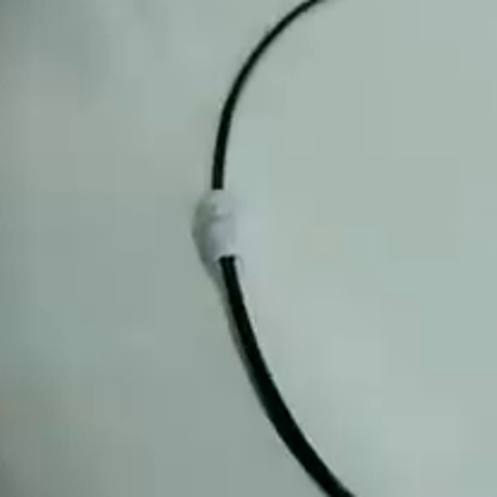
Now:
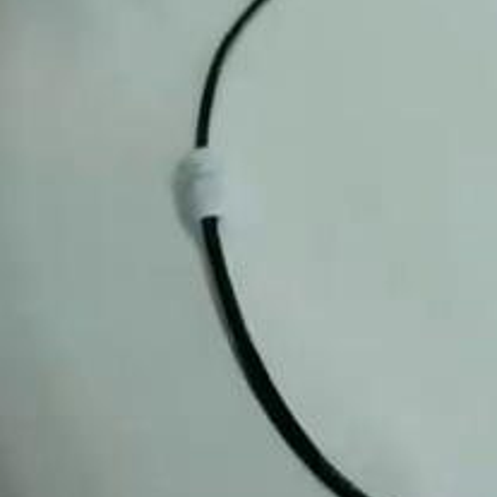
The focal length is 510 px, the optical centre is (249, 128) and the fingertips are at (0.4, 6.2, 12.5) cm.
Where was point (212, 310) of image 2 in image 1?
[230, 344]
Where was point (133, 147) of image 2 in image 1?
[149, 184]
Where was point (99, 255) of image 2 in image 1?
[118, 289]
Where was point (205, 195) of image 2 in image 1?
[222, 236]
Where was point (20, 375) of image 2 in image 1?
[25, 391]
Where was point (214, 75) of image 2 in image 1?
[228, 115]
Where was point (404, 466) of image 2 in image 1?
[409, 485]
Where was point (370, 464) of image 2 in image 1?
[378, 483]
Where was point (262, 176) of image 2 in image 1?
[275, 206]
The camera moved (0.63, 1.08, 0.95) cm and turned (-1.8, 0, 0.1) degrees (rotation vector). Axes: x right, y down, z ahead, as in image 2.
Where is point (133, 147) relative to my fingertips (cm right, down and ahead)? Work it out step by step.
Same point in image 1: (149, 184)
Lens distortion: small
Corrected for the turn = (149, 184) rotated by (1.8, 0, -0.1) degrees = (149, 168)
Parallax in y = 168 - 147 = 21 px
Pixels from centre = 168 - 128 = 40 px
Depth = (focal length * move down - pixels from centre * move ahead) / parallax = (510 * 1.08 - 40 * 0.95) / 21 = (550.8 - 38) / 21 = 512.8 / 21 = 24.4 cm
Right of the camera = (x - centre x) * depth / focal length = (133 - 249) * 24.4 / 510 = -5.5 cm
Down from the camera = (y - centre y) * depth / focal length = (147 - 128) * 24.4 / 510 = 0.9 cm
From the fingertips = (right, down, depth) - fingertips = (-5.5, 0.9, 24.4) - (0.4, 6.2, 12.5) = (-5.9, -5.3, 11.9) cm
Between the fingers? no
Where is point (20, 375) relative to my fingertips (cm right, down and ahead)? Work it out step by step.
Same point in image 1: (25, 391)
Lens distortion: too large to triangulate
Depth: about 17.0 cm
Right of the camera: about -9.1 cm
Down from the camera: about 9.8 cm
From the fingertips = (right, down, depth) - fingertips = (-9.1, 9.8, 17.0) - (0.4, 6.2, 12.5) = (-9.5, 3.6, 4.5) cm
Between the fingers? no
